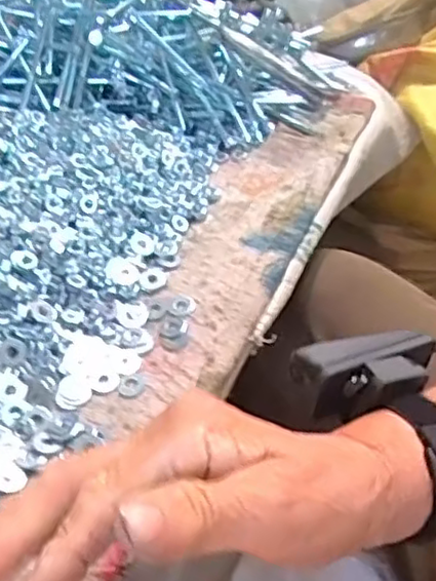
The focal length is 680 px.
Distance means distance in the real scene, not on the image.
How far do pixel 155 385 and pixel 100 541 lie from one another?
0.198 metres

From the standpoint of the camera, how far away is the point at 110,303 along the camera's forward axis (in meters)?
0.479

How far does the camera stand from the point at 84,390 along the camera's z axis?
16.99 inches

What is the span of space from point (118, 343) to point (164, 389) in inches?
2.12

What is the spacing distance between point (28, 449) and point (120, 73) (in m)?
0.373

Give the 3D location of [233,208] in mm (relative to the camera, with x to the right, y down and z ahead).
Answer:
(12, -68, 562)

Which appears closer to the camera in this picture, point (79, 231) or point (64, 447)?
point (64, 447)

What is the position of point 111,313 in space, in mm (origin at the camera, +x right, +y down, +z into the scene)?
(-76, 16, 474)

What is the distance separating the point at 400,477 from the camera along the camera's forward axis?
28.6 centimetres

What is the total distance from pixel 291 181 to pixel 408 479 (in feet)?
1.093

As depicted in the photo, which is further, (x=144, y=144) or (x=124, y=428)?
(x=144, y=144)

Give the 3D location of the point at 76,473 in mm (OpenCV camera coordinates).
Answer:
(-54, 69, 257)

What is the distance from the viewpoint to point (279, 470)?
24.7 centimetres

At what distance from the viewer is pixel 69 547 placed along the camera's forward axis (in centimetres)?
23.3

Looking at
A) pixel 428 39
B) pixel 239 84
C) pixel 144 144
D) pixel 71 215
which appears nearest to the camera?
pixel 71 215

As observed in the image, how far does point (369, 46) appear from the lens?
0.771m

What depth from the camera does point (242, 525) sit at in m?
0.234

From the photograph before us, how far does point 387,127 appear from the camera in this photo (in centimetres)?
68.1

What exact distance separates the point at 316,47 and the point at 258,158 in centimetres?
21.0

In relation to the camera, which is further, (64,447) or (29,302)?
(29,302)

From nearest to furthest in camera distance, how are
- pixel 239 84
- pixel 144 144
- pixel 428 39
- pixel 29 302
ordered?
1. pixel 29 302
2. pixel 144 144
3. pixel 239 84
4. pixel 428 39

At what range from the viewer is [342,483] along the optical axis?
26.0cm

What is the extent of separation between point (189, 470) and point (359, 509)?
0.067 m
